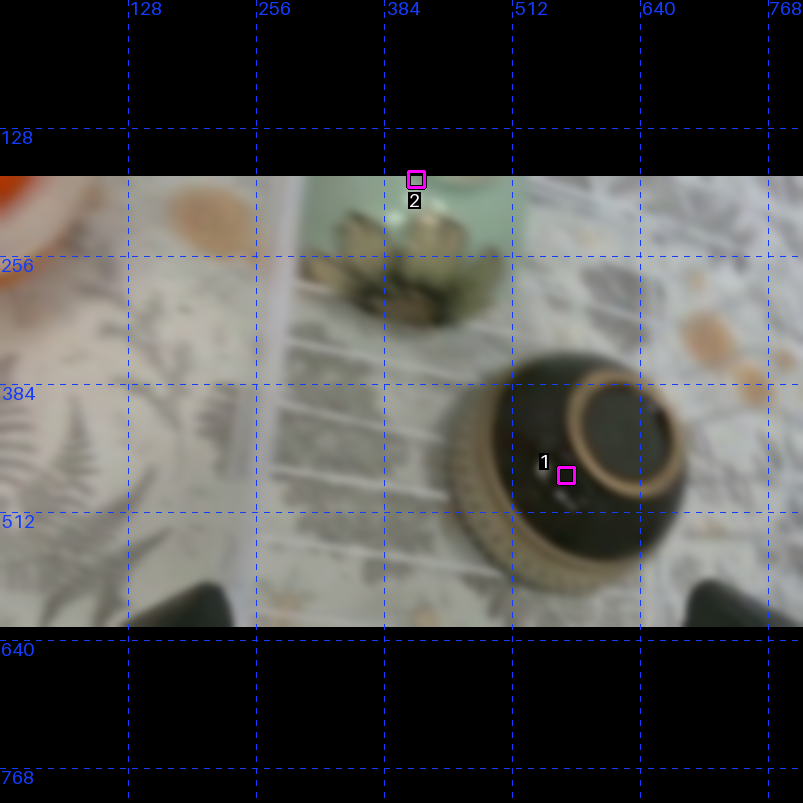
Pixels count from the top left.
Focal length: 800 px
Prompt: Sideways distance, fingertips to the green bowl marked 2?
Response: left: 1.7 cm

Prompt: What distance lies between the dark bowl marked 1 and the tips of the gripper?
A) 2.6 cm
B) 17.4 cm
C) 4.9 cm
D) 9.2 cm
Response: B

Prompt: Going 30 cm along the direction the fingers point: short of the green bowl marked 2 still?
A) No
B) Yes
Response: A

